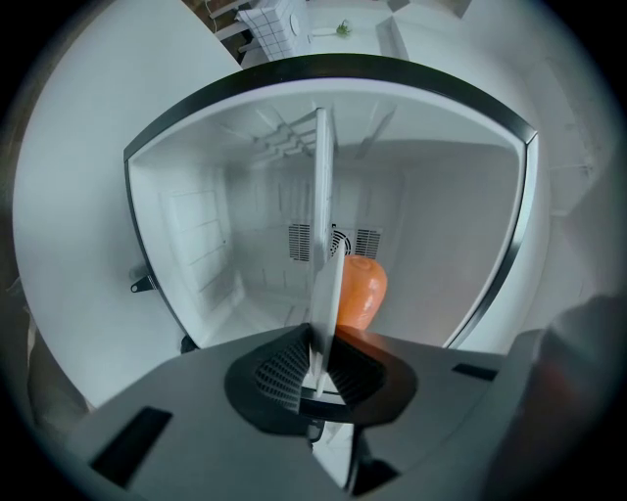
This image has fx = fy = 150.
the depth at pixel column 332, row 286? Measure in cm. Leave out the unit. 9.4
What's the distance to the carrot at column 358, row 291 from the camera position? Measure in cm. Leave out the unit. 10.2
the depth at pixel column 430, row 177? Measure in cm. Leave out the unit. 17.0
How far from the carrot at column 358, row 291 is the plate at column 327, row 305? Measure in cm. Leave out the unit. 2.5
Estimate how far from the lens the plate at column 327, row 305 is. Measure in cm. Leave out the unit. 9.5
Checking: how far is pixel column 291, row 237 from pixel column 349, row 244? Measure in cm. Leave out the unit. 12.7
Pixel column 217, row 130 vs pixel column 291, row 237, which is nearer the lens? pixel column 217, row 130
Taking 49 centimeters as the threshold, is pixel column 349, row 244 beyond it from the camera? No.
